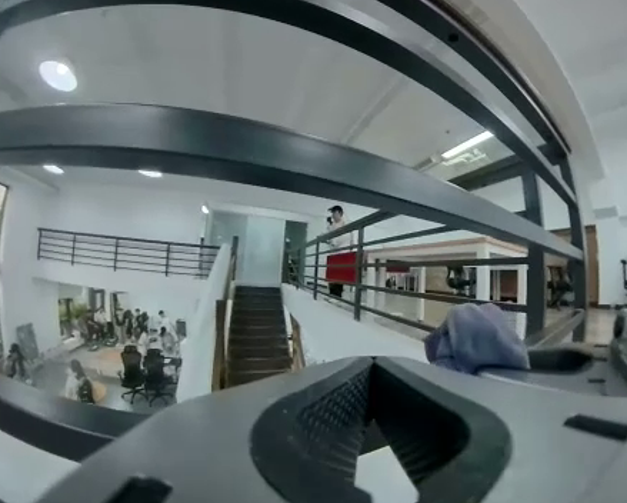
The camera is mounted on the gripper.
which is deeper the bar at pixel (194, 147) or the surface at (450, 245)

the surface at (450, 245)

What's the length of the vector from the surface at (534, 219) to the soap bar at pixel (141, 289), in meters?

soap bar not found

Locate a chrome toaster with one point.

not in the image

